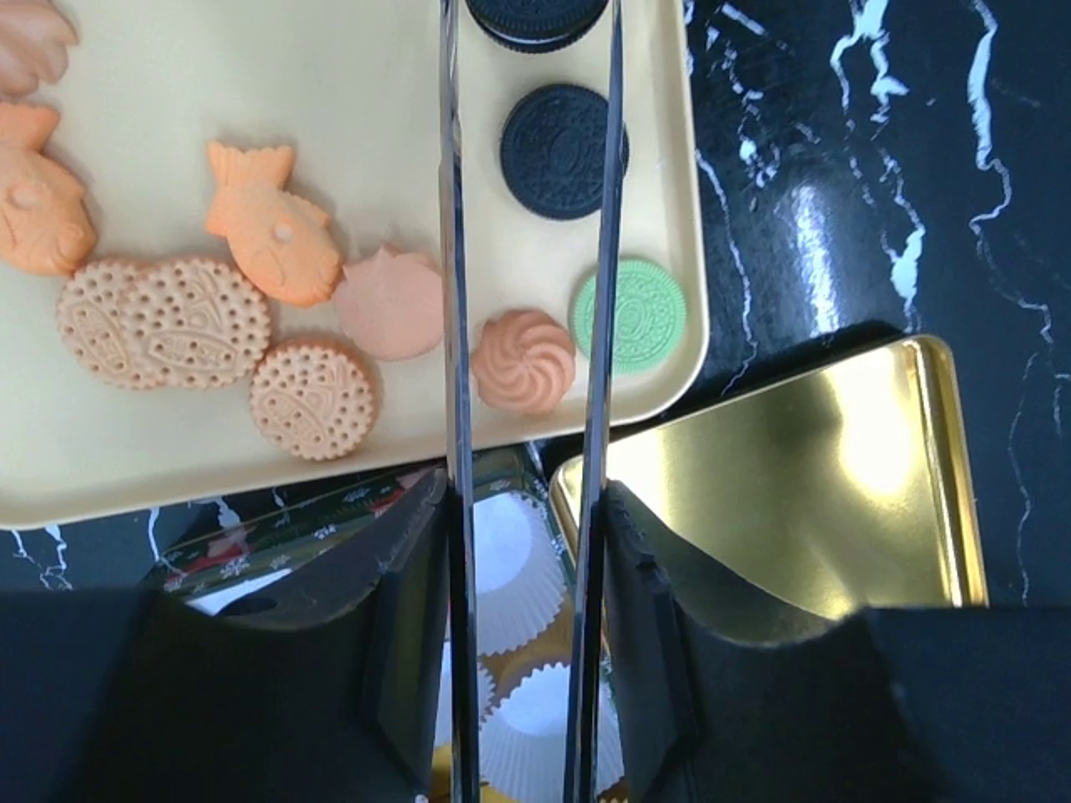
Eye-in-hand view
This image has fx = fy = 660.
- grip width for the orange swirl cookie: 4.0 cm
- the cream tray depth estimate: 26.0 cm
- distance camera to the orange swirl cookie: 24.6 cm
